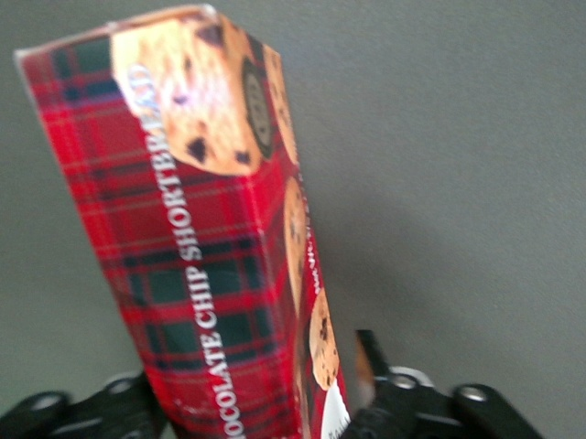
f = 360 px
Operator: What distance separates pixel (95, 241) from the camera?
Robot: Approx. 0.077 m.
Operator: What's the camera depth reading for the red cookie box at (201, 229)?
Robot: Approx. 0.074 m.
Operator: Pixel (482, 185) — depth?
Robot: Approx. 0.155 m.
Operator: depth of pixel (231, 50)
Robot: Approx. 0.069 m.
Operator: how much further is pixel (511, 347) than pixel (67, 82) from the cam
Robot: Approx. 0.114 m.
